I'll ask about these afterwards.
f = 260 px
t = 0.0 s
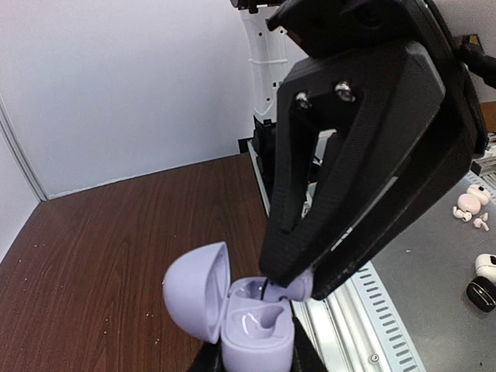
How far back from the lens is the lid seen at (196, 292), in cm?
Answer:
6.1
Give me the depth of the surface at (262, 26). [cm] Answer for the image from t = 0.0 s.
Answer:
33.1
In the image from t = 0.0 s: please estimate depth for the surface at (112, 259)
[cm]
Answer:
42.6
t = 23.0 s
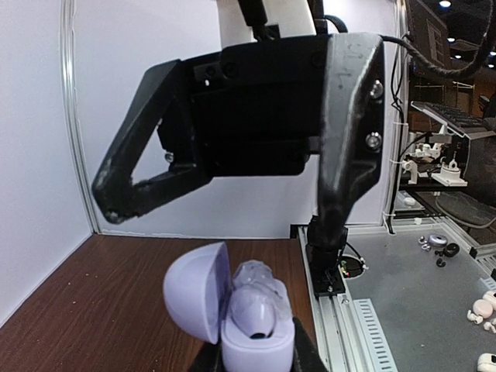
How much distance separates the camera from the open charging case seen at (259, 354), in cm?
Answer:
5.5
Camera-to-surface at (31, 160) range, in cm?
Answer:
54.7
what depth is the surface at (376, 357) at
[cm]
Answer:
35.1
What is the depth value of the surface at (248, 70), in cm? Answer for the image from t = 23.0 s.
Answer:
10.3
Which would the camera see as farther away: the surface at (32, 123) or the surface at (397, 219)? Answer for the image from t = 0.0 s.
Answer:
surface at (32, 123)
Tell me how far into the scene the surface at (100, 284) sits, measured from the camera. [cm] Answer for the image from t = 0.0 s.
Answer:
38.1
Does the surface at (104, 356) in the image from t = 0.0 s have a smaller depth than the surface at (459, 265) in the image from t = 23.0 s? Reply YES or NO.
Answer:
YES.
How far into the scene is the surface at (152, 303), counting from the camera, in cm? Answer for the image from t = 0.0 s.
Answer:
34.4
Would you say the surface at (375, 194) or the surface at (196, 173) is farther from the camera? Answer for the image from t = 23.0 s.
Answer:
surface at (375, 194)
